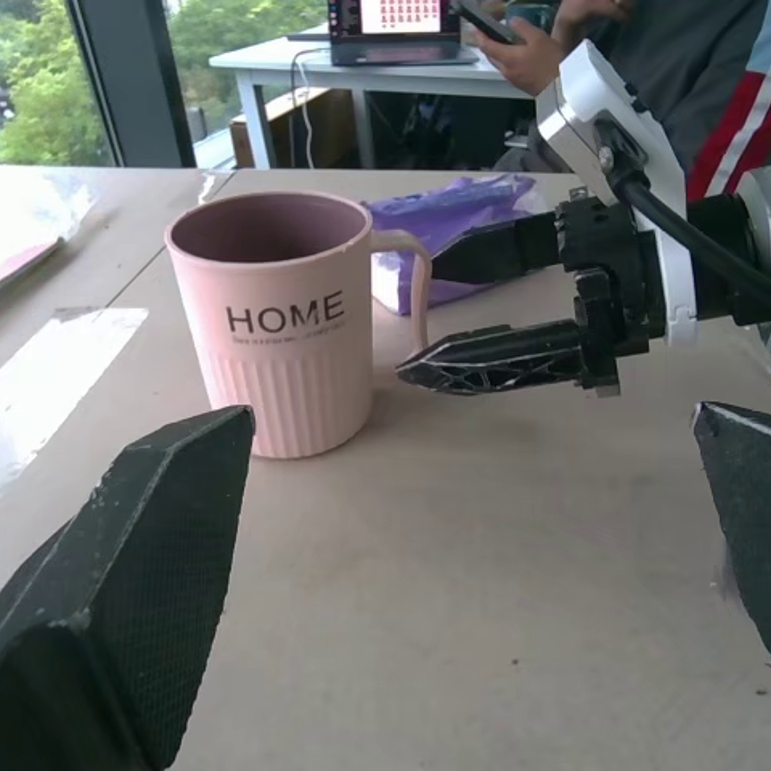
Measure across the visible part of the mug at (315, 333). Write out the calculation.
Real span ≈ 12.5 cm
Endpoints: (277, 191), (345, 440)
Apparent span = √((345 − 277)² + (440 − 191)²) = 258 px
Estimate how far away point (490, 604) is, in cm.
23.6
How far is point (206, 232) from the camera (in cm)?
29.1
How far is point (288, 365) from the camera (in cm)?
25.9
